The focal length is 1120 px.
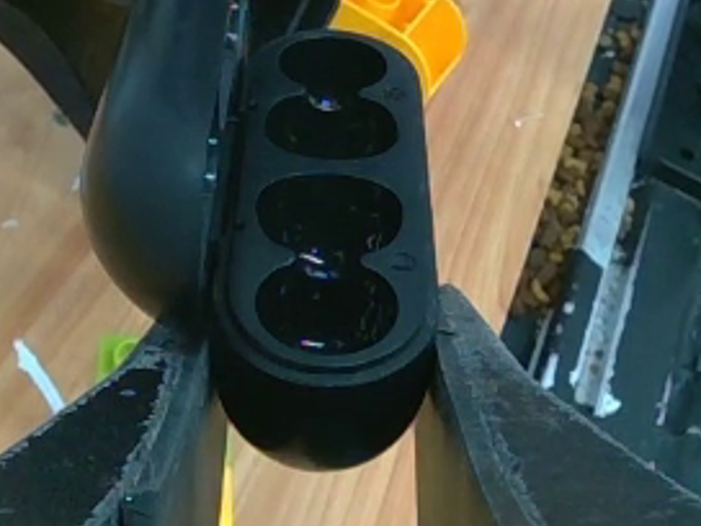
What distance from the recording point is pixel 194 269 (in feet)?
0.36

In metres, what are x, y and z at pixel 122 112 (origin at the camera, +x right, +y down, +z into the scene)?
(-0.023, -0.015, 0.111)

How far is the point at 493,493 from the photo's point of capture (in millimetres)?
84

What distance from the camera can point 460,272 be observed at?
364mm

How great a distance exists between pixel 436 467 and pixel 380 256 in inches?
0.88

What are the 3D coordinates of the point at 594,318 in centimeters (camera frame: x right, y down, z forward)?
(8.0, 1.8, 37.1)

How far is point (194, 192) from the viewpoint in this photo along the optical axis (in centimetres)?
10.8

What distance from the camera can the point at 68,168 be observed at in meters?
0.34

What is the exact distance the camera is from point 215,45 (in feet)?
0.38

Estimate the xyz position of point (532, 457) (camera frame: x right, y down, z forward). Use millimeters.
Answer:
(15, 15, 91)

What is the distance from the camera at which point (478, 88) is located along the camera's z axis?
0.42 m

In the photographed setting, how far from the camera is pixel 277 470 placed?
30.4 centimetres

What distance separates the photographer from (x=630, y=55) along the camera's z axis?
0.46 meters

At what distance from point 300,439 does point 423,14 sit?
0.895 feet

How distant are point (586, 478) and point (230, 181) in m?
0.05

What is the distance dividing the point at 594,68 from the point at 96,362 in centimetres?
24.8

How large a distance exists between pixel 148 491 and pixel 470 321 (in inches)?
2.18
